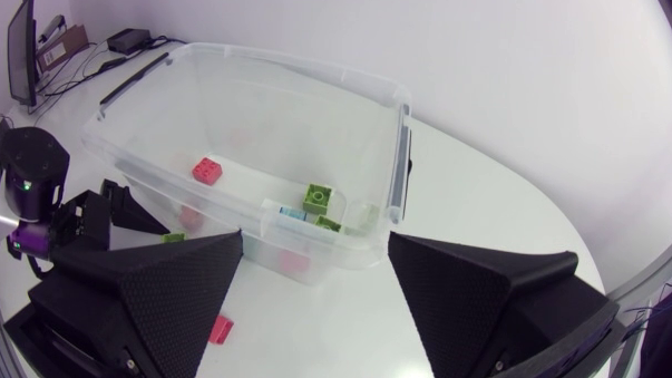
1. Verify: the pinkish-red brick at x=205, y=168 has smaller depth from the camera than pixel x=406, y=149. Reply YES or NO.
NO.
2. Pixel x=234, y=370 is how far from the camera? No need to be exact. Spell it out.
Twenty centimetres.
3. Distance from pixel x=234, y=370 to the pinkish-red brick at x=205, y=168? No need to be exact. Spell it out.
Twenty-seven centimetres.
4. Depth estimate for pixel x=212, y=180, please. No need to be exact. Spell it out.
Thirty-three centimetres.
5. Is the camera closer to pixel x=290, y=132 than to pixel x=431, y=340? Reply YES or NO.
NO.
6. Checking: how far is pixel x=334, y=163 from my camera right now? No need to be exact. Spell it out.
Thirty-two centimetres.
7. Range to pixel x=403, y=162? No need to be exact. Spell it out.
Eighteen centimetres.
